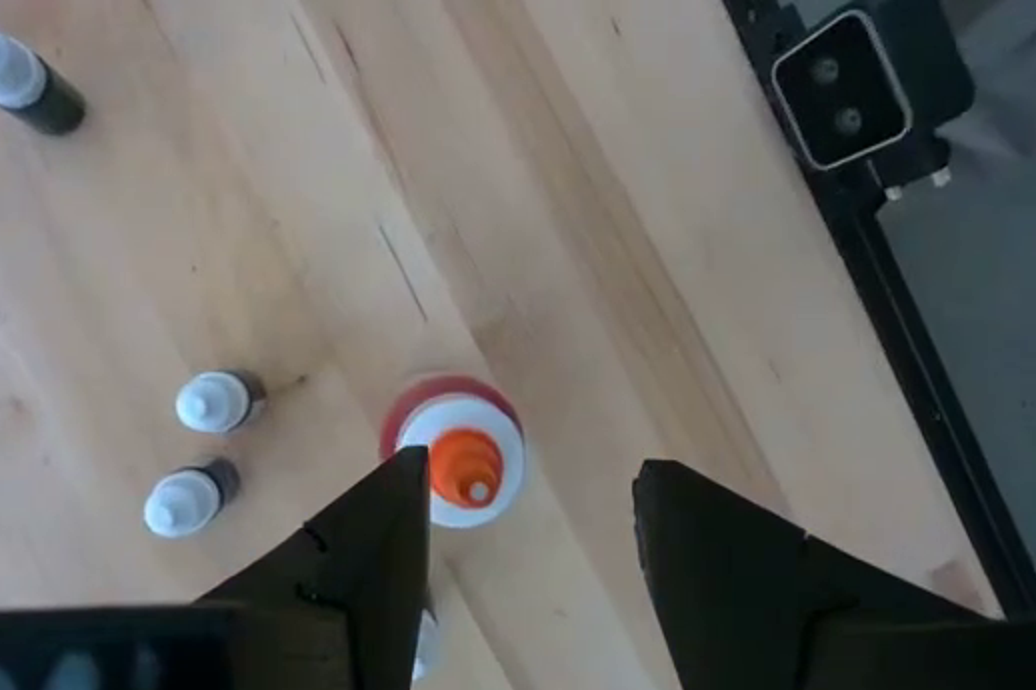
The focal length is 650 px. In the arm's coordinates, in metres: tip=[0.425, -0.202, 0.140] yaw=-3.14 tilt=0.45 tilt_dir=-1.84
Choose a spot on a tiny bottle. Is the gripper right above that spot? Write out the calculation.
Tiny bottle: at (7, 71)
Going straight down, the gripper lands at: (520, 471)
Offset right in the image ≈ -0.130 m
Offset up in the image ≈ 0.104 m
Image right, in the arm's axes = (cos(yaw), sin(yaw)) = (cos(-3.14), sin(-3.14)) = (-1.000, -0.002)
Image up, in the arm's axes = (-sin(yaw), cos(yaw)) = (0.002, -1.000)
Move = offset right × image right + offset up × image up = -0.130 × (-1.000, -0.002) + 0.104 × (0.002, -1.000) = (0.130, -0.104) m
New position = tip + move = (0.425, -0.202) + (0.130, -0.104) = (0.555, -0.306) m
Length of the move = √(0.130² + (-0.104)²) = 0.166 m
Lined up (within 0.02 m)? 0.166 ≥ 0.02, so no
